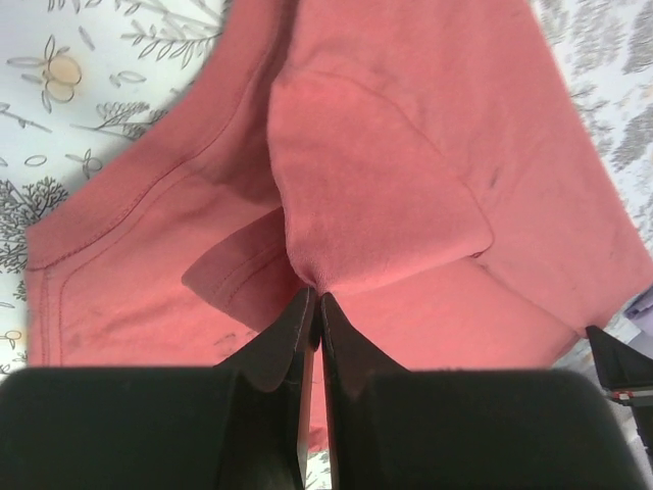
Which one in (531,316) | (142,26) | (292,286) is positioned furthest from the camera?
(531,316)

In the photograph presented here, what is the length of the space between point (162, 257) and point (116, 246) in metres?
0.022

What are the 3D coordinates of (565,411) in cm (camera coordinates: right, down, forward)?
(1.9, 1.3, 3.1)

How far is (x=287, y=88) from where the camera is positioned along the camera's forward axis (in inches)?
6.90

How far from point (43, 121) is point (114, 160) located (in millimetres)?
27

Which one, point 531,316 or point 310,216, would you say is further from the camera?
point 531,316

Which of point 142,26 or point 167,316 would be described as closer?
point 142,26

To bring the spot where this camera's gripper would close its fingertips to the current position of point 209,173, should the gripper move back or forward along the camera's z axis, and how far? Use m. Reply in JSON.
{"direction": "forward", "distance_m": 0.037}

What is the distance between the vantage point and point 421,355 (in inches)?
14.94

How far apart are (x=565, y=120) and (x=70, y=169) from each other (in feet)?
0.976

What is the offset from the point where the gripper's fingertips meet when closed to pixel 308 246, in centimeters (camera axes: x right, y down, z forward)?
(-0.3, -1.9, 1.6)

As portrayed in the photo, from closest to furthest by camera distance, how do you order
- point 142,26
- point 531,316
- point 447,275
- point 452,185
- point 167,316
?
1. point 142,26
2. point 167,316
3. point 452,185
4. point 447,275
5. point 531,316

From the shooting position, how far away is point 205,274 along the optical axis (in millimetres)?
209

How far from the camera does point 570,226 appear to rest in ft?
1.178

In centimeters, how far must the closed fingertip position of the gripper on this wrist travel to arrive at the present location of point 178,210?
8.5

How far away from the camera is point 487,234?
0.300 metres

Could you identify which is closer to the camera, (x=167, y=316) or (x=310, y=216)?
(x=310, y=216)

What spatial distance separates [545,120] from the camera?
0.263m

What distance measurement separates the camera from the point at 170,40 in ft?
0.494

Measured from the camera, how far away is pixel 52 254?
6.77 inches

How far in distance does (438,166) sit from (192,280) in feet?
0.516

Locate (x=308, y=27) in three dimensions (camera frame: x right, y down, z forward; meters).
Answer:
(-0.004, -0.092, 0.166)

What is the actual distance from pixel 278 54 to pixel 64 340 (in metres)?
0.174

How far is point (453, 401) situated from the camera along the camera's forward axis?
3.2 centimetres

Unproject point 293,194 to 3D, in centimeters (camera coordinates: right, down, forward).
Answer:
(-1.1, -2.3, 16.9)

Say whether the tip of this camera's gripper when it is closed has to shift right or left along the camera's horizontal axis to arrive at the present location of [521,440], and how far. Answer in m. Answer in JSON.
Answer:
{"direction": "right", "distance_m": 0.017}

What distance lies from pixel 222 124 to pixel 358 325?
190 mm
